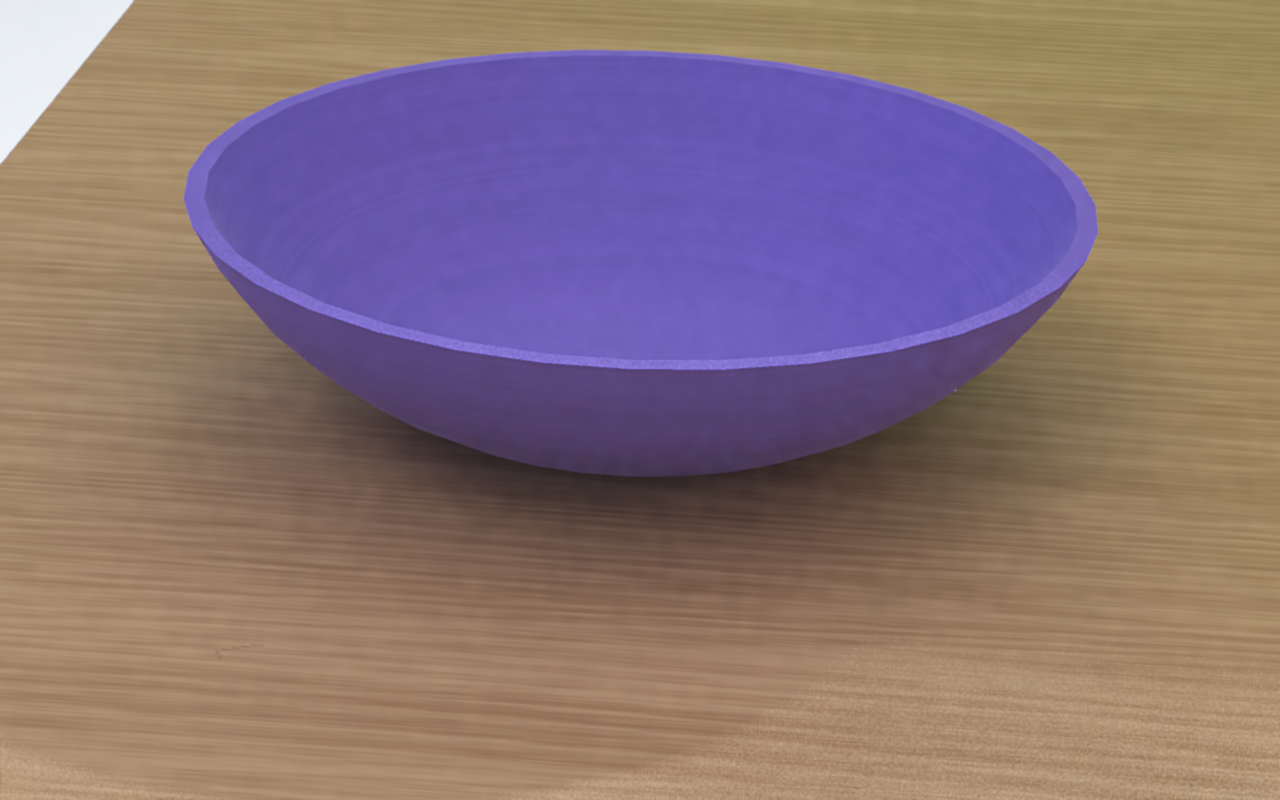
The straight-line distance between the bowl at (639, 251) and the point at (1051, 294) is 10 cm.
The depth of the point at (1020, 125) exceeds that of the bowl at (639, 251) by 9 cm.
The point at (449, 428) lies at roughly 42 cm from the camera.
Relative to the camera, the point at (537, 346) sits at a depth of 47 cm.
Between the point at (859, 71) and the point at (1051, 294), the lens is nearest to the point at (1051, 294).
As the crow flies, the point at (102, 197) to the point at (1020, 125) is 18 cm.
